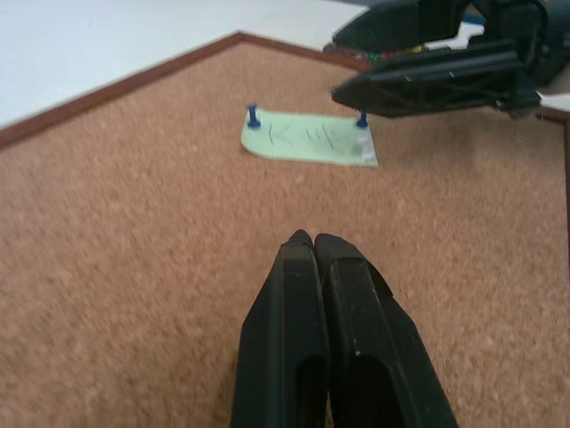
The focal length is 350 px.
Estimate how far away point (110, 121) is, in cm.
20.1
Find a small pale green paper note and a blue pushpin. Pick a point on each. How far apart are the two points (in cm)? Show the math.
Small pale green paper note: pixel (286, 135), depth: about 19.6 cm
Blue pushpin: pixel (254, 124), depth: about 20.1 cm
Offset in the image plane: about 2.0 cm
Depth offset = 20.1 - 19.6 = 0.5 cm
Total distance = sqrt(offset in the image plane^2 + depth offset^2) = sqrt(2.0^2 + 0.5^2) = 2.1 cm
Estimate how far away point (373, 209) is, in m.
0.156
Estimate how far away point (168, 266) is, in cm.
12.7
